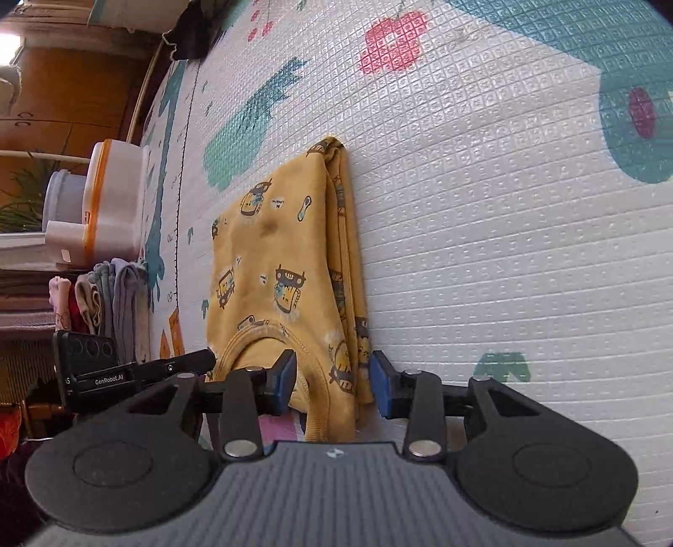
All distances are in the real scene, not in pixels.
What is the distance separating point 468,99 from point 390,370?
0.133 m

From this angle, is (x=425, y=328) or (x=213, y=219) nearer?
(x=425, y=328)

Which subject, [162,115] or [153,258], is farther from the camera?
[162,115]

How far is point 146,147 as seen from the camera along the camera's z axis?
0.803 m

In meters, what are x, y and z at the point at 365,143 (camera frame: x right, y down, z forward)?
(0.020, -0.085, 0.175)

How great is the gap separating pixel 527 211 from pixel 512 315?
0.145ft

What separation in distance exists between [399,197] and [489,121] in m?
0.063

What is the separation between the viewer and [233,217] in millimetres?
245

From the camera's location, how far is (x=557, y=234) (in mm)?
101

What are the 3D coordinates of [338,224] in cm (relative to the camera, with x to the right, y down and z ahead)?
(0.3, -3.4, 17.5)

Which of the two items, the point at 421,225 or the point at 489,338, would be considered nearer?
the point at 489,338

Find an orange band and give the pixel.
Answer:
[93, 201]

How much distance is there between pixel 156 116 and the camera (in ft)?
2.631

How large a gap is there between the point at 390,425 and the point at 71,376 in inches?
11.28

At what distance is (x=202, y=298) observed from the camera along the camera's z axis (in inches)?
13.88

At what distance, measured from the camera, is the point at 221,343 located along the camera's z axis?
254 millimetres

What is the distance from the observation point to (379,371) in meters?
0.120

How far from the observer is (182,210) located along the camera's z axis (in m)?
0.432
